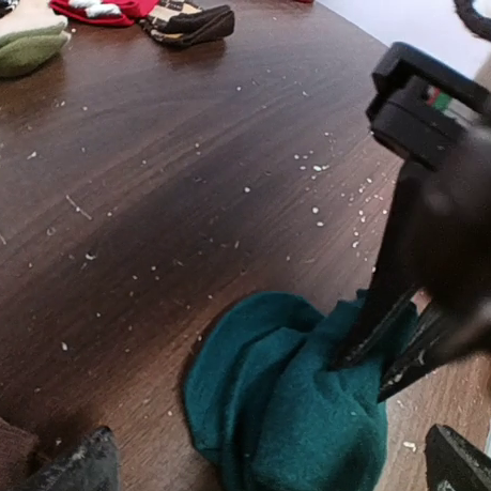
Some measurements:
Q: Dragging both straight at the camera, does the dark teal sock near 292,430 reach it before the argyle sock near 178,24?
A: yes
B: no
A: A
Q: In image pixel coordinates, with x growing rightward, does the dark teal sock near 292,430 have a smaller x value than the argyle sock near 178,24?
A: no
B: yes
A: A
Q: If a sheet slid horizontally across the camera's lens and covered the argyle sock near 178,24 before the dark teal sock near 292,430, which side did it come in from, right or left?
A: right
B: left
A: B
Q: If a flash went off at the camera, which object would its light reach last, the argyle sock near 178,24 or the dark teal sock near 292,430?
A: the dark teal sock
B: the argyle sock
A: B
